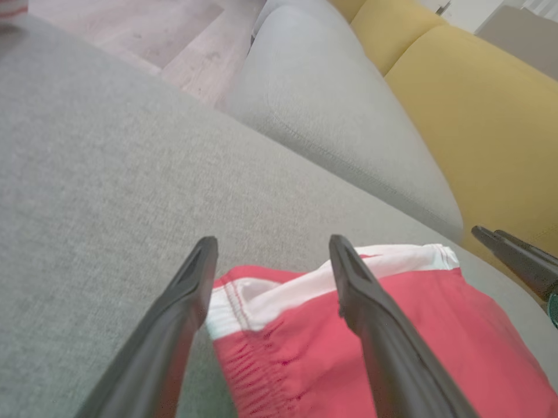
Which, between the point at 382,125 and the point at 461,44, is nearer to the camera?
the point at 382,125

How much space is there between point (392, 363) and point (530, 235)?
0.731 metres

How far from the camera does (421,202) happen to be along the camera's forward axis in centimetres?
56.7

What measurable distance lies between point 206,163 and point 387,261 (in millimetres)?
176

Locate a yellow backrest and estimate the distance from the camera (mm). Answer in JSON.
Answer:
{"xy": [511, 133], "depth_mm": 712}

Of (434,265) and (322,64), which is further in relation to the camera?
(322,64)

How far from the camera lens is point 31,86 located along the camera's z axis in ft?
0.595

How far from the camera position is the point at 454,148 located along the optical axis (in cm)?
84.0

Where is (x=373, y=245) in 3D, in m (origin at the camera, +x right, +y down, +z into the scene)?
(0.090, 0.035, 0.270)

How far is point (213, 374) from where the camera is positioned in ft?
0.416

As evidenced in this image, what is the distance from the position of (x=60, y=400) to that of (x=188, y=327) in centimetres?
7.1

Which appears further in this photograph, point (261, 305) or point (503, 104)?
point (503, 104)

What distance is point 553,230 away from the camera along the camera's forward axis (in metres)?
0.564

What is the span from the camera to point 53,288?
0.378 feet

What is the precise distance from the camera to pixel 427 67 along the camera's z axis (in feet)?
3.764

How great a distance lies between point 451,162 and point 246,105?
63.4 cm

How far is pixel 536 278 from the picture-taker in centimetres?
25.6

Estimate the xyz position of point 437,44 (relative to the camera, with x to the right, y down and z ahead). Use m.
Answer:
(0.641, -0.665, 1.165)
